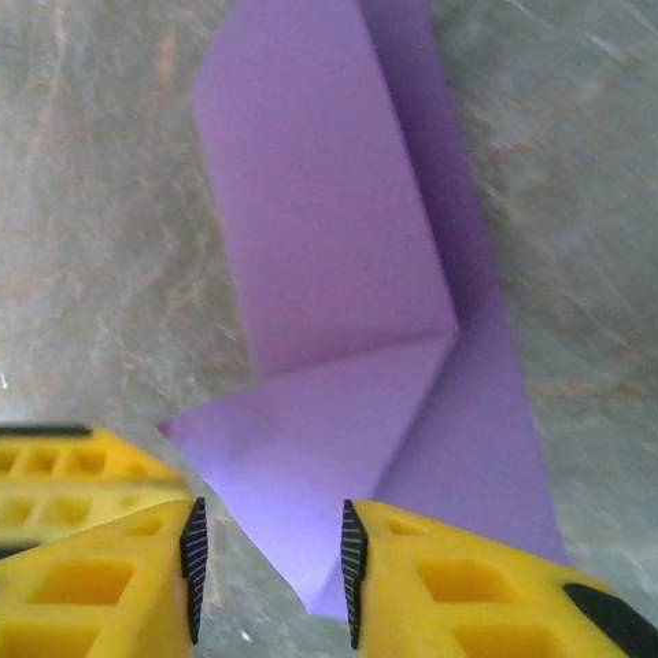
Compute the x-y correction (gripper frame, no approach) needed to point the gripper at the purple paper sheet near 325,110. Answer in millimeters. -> 14 to the right, 61 up
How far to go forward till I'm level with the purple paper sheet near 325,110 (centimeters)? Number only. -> 9.6
